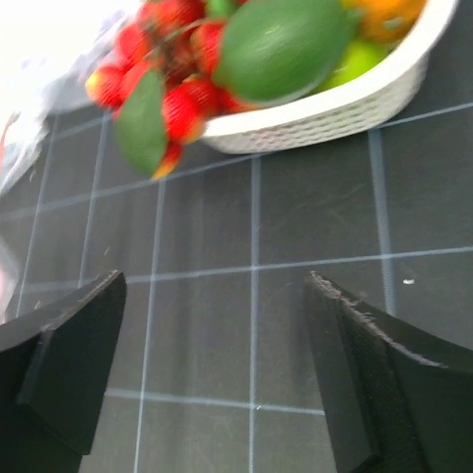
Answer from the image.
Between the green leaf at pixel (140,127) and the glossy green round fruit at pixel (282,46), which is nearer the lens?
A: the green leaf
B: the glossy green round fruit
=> B: the glossy green round fruit
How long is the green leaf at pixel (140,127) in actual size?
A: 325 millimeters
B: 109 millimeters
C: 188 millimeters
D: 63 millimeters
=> D: 63 millimeters
